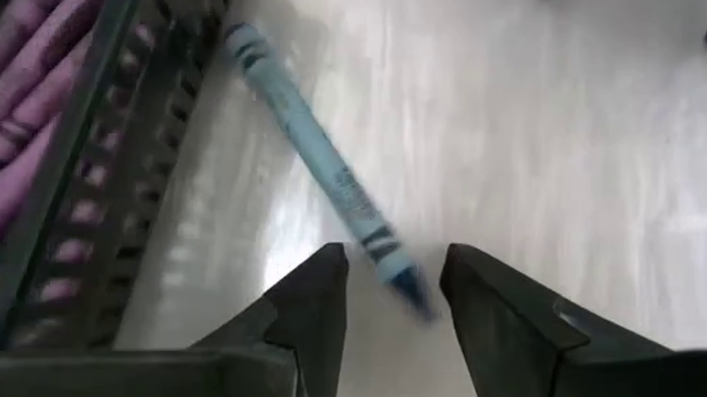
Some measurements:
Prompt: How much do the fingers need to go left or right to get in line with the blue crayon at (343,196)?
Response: My estimate is 0.014 metres to the left.

